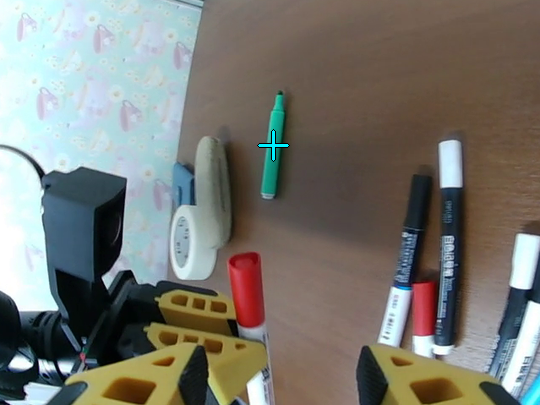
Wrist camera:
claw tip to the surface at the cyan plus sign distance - 31.6 cm
